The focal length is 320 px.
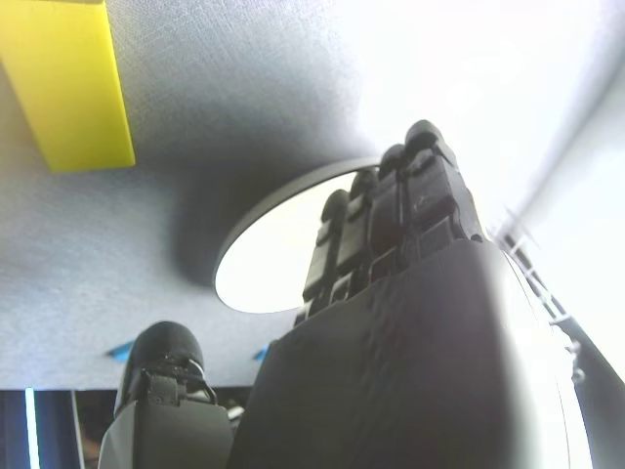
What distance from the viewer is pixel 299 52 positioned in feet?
0.47

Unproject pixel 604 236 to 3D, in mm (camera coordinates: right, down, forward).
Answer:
(352, -17, 413)

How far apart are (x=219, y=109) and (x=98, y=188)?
0.07 m

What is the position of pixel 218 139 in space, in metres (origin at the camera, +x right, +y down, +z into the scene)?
(-0.057, -0.055, 0.159)

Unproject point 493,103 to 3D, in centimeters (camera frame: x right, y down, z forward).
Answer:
(11.9, -11.0, 24.0)

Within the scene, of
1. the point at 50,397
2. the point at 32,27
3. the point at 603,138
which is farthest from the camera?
the point at 50,397

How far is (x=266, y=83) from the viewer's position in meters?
0.15

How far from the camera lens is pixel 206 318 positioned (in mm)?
315

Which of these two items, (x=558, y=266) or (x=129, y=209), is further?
(x=558, y=266)

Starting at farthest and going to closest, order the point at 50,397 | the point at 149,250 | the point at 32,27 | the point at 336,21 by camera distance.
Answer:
the point at 50,397 → the point at 149,250 → the point at 336,21 → the point at 32,27

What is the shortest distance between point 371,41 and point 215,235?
0.15 m

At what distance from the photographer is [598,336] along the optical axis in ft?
1.74

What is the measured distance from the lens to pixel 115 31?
108 mm

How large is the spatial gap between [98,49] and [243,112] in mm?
61

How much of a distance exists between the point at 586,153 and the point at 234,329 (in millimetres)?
455

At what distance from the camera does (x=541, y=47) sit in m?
0.21

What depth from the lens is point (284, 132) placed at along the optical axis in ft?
0.57

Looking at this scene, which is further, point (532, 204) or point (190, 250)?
point (532, 204)

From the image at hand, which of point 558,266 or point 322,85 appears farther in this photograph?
point 558,266

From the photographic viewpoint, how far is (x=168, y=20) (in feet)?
0.37

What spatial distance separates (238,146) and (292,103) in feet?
0.12

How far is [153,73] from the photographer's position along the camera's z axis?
0.404 feet

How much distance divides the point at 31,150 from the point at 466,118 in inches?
9.99
